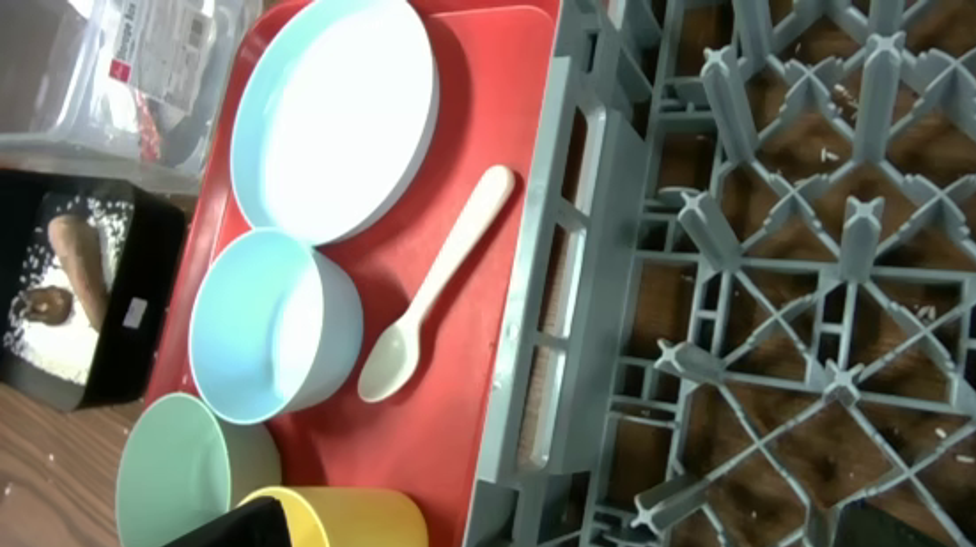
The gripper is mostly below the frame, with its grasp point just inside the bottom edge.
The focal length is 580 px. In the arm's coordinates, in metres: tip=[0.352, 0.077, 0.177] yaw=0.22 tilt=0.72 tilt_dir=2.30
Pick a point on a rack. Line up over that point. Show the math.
Rack: at (851, 266)
Where the gripper would land: (718, 462)
Gap right in the image ≈ 0.057 m
Gap up in the image ≈ 0.077 m
Image right, in the arm's axes = (cos(yaw), sin(yaw)) = (cos(0.22), sin(0.22)) = (0.976, 0.218)
Image up, in the arm's axes = (-sin(yaw), cos(yaw)) = (-0.218, 0.976)
Move = gap right × image right + gap up × image up = 0.057 × (0.976, 0.218) + 0.077 × (-0.218, 0.976) = (0.039, 0.088) m
Goal = tip + move = (0.352, 0.077) + (0.039, 0.088) = (0.391, 0.165) m
Length of the move = √(0.039² + 0.088²) = 0.096 m
Lined up to begin with (within 0.02 m)? 0.096 ≥ 0.02, so no
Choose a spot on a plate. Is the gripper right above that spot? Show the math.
Plate: at (337, 115)
Where the gripper would land: (718, 462)
Gap right in the image ≈ -0.254 m
Gap up in the image ≈ 0.228 m
Image right, in the arm's axes = (cos(yaw), sin(yaw)) = (cos(0.22), sin(0.22)) = (0.976, 0.218)
Image up, in the arm's axes = (-sin(yaw), cos(yaw)) = (-0.218, 0.976)
Move = gap right × image right + gap up × image up = -0.254 × (0.976, 0.218) + 0.228 × (-0.218, 0.976) = (-0.298, 0.167) m
Goal = tip + move = (0.352, 0.077) + (-0.298, 0.167) = (0.054, 0.244) m
Length of the move = √((-0.298)² + 0.167²) = 0.342 m
Lined up (within 0.02 m)? 0.342 ≥ 0.02, so no
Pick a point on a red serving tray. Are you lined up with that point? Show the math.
Red serving tray: at (514, 52)
Where the gripper would land: (718, 462)
Gap right in the image ≈ -0.113 m
Gap up in the image ≈ 0.238 m
Image right, in the arm's axes = (cos(yaw), sin(yaw)) = (cos(0.22), sin(0.22)) = (0.976, 0.218)
Image up, in the arm's axes = (-sin(yaw), cos(yaw)) = (-0.218, 0.976)
Move = gap right × image right + gap up × image up = -0.113 × (0.976, 0.218) + 0.238 × (-0.218, 0.976) = (-0.162, 0.208) m
Goal = tip + move = (0.352, 0.077) + (-0.162, 0.208) = (0.190, 0.285) m
Length of the move = √((-0.162)² + 0.208²) = 0.264 m
Lined up (within 0.02 m)? 0.264 ≥ 0.02, so no
